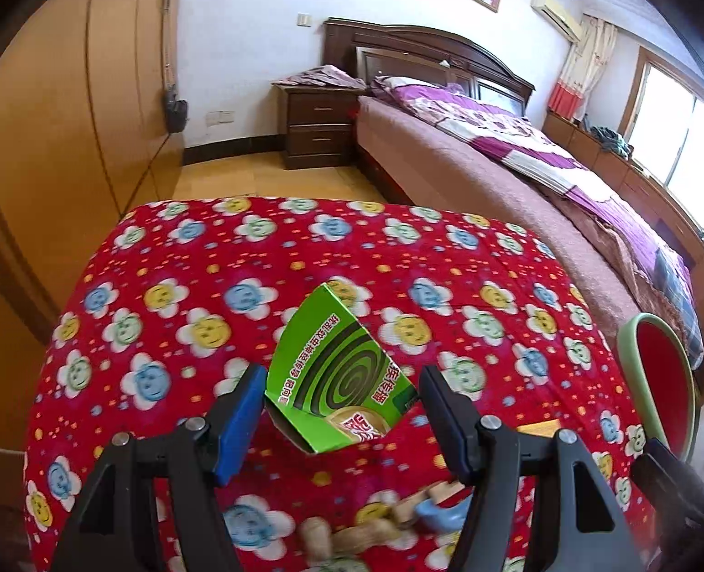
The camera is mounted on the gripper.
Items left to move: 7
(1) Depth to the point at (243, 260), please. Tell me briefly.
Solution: Estimated at 22.6 centimetres.
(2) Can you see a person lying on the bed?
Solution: No
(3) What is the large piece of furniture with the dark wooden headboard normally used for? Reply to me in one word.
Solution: Sleeping
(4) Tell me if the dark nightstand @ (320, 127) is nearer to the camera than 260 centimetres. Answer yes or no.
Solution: yes
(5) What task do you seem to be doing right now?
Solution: Picking up a green box
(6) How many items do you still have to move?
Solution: 7 items
